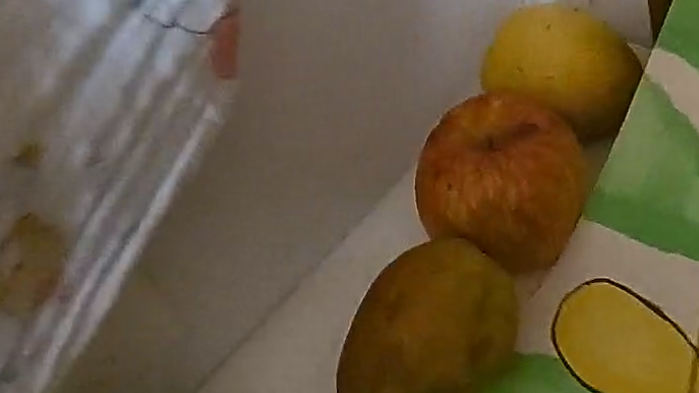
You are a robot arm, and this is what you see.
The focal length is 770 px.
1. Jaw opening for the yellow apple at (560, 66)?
About 6.2 cm
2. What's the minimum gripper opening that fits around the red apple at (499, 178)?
About 6.3 cm
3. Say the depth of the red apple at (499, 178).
About 26.6 cm
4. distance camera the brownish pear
About 24.3 cm
